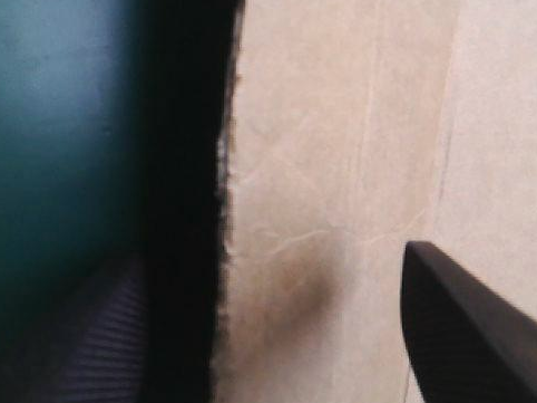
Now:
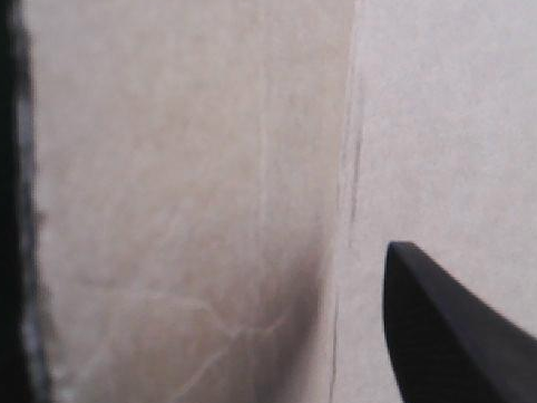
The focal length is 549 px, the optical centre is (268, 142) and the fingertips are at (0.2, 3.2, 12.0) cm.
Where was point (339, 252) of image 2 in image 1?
[427, 224]
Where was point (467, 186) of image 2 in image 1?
[527, 185]
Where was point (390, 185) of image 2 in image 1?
[470, 174]
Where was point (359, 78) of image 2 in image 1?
[455, 79]
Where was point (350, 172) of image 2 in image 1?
[442, 157]
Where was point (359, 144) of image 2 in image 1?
[450, 135]
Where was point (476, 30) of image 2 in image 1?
out of view
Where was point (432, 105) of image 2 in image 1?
[507, 110]
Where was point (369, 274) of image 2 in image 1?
[450, 247]
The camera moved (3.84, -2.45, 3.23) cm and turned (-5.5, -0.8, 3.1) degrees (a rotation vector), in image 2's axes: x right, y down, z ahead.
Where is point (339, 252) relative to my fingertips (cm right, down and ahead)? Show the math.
In image 1: (427, 224)
Lens distortion: small
Without the rotation = (427, 224) rotated by (5.5, 0.8, -3.1) degrees = (437, 162)
Shift in x = 437 - 339 = 98 px
Pixels from centre = 437 - 268 = 169 px
Depth = (focal length * move right - pixels from centre * move ahead) / shift = (549 * 3.84 - 169 * 3.23) / 98 = (2108.16 - 545.87) / 98 = 1562.29 / 98 = 15.9 cm
Right of the camera = (x - centre x) * depth / focal length = (339 - 268) * 15.9 / 549 = 2.1 cm
Down from the camera = (y - centre y) * depth / focal length = (252 - 142) * 15.9 / 549 = 3.2 cm
From the fingertips = (right, down, depth) - fingertips = (2.1, 3.2, 15.9) - (0.2, 3.2, 12.0) = (1.9, 0.0, 3.9) cm
Would the fingertips close on that exact spot? no
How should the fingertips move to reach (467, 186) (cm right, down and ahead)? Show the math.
In image 1: (527, 185)
Lens distortion: small
Without the rotation = (527, 185) rotated by (5.5, 0.8, -3.1) degrees = (537, 118)
Shift in x = 537 - 467 = 70 px
Pixels from centre = 537 - 268 = 269 px
Depth = (focal length * move right - pixels from centre * move ahead) / shift = (549 * 3.84 - 269 * 3.23) / 70 = (2108.16 - 868.87) / 70 = 1239.29 / 70 = 17.7 cm
Right of the camera = (x - centre x) * depth / focal length = (467 - 268) * 17.7 / 549 = 6.4 cm
Down from the camera = (y - centre y) * depth / focal length = (186 - 142) * 17.7 / 549 = 1.4 cm
From the fingertips = (right, down, depth) - fingertips = (6.4, 1.4, 17.7) - (0.2, 3.2, 12.0) = (6.2, -1.8, 5.7) cm
Would the fingertips close on that exact spot? no
